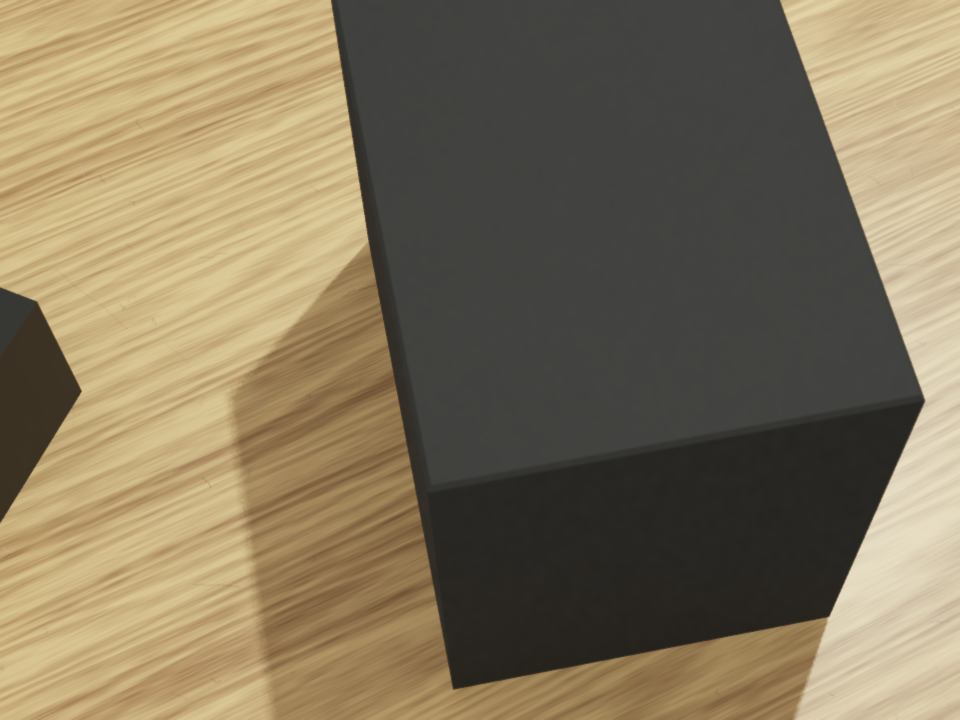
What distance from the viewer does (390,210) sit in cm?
28.1

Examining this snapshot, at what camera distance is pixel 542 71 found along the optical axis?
0.295 m

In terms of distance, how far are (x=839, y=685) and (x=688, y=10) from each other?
0.140 m

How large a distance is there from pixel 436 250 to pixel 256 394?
112mm

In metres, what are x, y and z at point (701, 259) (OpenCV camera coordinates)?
(0.036, -0.017, 0.275)

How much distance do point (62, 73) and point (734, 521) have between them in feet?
0.734

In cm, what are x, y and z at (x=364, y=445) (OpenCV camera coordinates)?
(-2.6, 1.9, 37.0)

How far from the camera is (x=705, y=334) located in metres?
0.268

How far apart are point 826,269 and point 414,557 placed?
12.3cm

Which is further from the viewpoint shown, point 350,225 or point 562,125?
point 350,225

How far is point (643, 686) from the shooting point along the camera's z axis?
341 millimetres

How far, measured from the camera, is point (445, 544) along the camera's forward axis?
27.5cm

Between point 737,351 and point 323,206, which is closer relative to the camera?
point 737,351

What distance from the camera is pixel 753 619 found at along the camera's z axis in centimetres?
33.9

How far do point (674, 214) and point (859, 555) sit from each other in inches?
4.35

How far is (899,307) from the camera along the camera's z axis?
0.383m

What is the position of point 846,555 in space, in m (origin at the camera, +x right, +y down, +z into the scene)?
(0.069, 0.037, 0.316)

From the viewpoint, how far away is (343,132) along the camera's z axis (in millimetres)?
412

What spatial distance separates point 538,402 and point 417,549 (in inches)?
4.05

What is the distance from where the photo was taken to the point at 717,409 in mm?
261

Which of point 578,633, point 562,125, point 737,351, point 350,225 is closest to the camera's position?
point 737,351

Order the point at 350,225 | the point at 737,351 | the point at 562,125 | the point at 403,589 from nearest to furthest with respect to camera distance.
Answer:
the point at 737,351 < the point at 562,125 < the point at 403,589 < the point at 350,225
